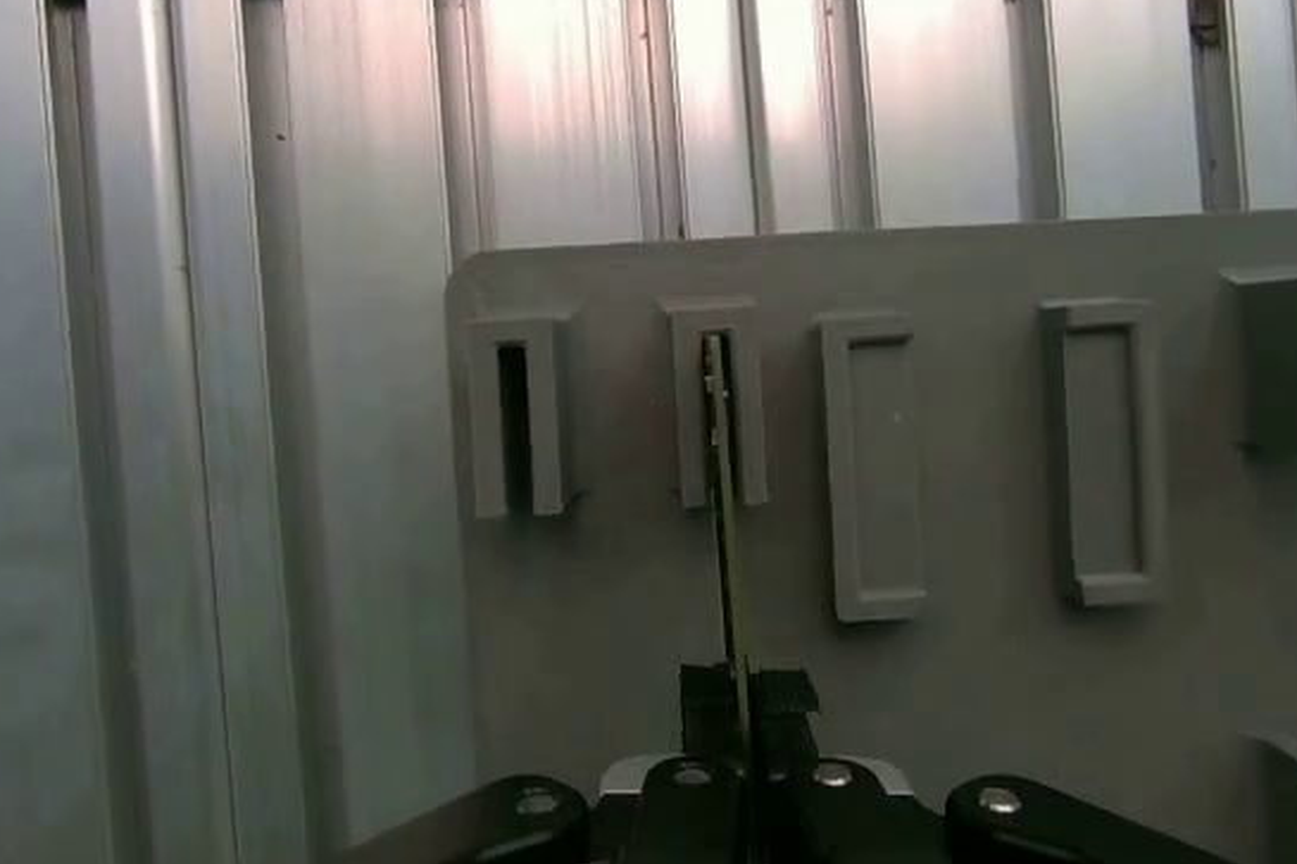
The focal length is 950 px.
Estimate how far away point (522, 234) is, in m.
0.20
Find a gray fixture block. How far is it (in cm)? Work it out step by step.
Location: (1100, 341)
Opposite edges: (1097, 300), (1117, 602)
Span in the image = sqrt((1117 - 1097)^2 + (602 - 300)^2) = 303 px
True span ≈ 5.8 cm
Depth = focal length * true span / span in the image = 950 * 5.8 / 303 = 18.2 cm
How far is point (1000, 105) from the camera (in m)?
0.20
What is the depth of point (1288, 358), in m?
0.18
